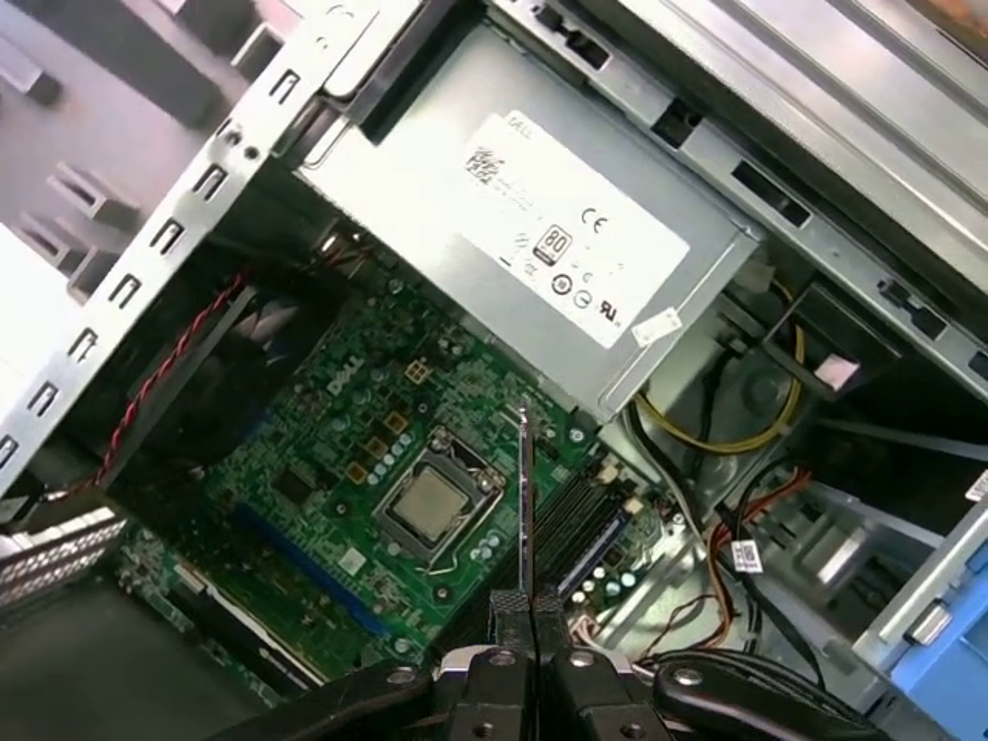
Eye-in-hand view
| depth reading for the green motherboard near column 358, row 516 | 34.9 centimetres. |
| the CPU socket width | 6.6 centimetres. |
